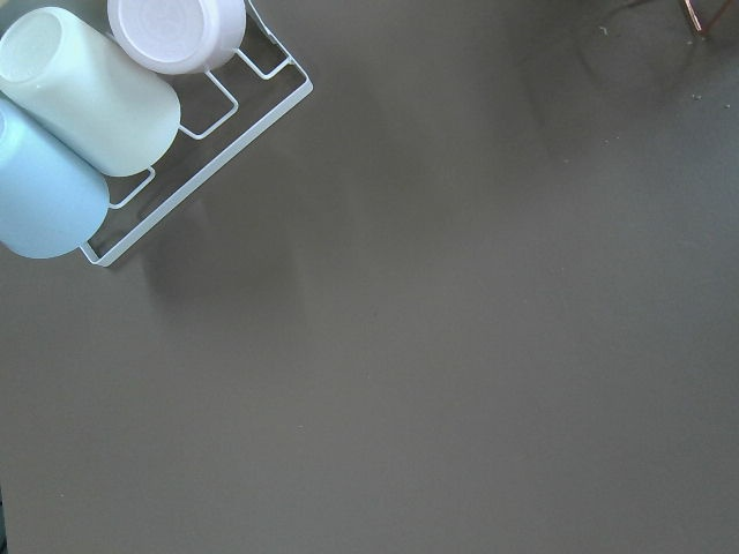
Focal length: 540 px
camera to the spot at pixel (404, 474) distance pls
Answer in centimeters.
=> 38.2
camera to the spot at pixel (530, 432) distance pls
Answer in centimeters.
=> 37.3
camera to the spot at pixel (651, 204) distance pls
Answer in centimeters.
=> 38.0
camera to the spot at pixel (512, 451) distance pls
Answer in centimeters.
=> 37.3
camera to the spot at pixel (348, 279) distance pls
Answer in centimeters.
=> 40.8
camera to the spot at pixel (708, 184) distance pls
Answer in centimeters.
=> 37.6
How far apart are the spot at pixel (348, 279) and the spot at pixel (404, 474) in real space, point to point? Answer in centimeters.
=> 14.7
